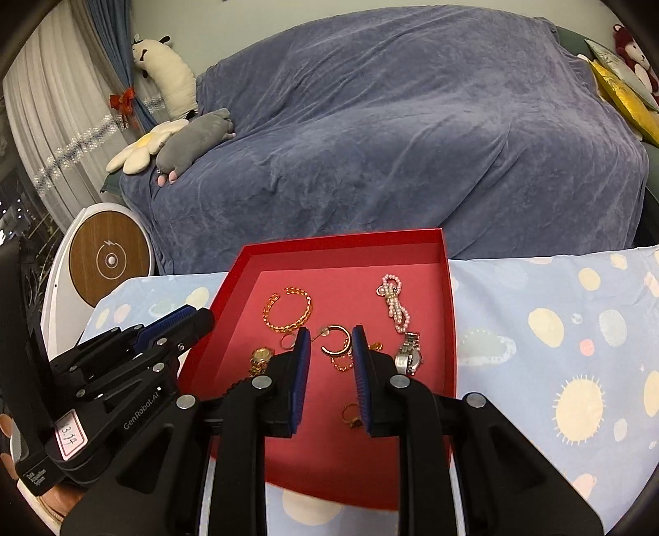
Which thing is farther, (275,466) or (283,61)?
(283,61)

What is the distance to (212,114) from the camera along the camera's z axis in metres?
0.98

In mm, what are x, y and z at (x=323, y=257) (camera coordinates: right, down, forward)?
(-8, -12, 298)

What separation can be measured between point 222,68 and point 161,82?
55.5 cm

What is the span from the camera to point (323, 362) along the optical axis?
0.751ft

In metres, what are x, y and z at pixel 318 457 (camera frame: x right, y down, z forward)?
(-0.010, 0.156, 0.166)

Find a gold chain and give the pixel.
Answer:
(342,363)

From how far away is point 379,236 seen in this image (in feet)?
0.84

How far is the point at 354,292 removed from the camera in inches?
10.83

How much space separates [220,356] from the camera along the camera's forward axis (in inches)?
10.15

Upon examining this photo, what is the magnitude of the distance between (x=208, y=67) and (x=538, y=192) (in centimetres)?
184.3

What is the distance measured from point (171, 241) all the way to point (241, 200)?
0.51 meters

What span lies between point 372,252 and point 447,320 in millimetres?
113

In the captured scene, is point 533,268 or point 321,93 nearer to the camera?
point 533,268

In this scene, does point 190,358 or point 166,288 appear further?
point 166,288

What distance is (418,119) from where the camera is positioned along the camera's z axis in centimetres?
59.3

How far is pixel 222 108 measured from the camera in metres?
1.12

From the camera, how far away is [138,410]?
0.226 ft
